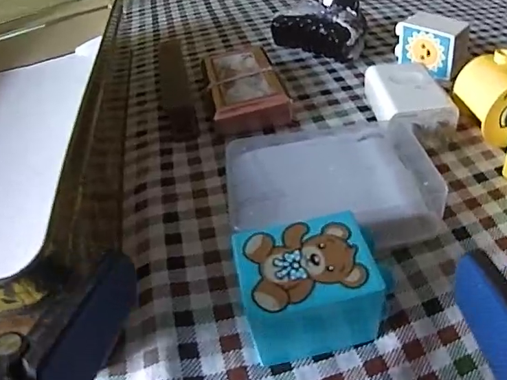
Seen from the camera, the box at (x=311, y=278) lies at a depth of 10.9 cm.
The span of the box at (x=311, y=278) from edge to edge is 3.9 cm.
